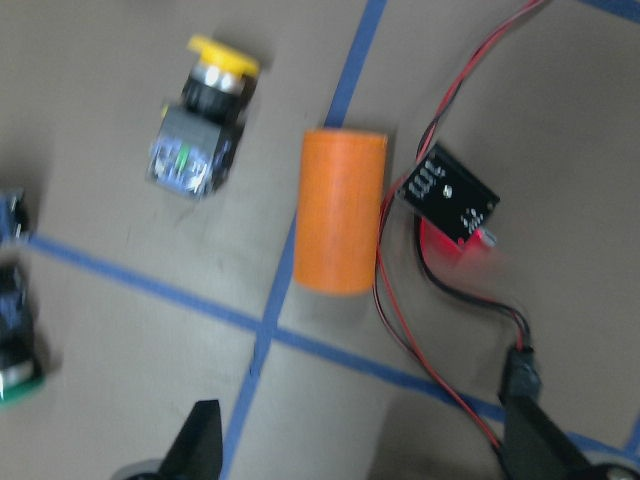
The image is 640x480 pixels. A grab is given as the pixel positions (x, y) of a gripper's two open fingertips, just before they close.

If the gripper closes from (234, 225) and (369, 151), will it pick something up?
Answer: No

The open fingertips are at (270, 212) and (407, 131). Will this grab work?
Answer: Yes

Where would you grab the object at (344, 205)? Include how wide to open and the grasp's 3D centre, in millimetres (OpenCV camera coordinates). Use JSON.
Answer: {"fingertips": [[266, 208], [415, 210]], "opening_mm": 86, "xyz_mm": [10, -19, 267]}

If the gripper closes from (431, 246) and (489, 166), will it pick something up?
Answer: Yes

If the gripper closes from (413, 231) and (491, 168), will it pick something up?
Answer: Yes

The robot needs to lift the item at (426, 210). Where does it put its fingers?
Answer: [[412, 235], [490, 162]]

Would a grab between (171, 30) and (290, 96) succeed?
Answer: Yes

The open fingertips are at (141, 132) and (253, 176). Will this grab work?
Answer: Yes

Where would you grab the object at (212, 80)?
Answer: [[162, 103], [252, 143]]

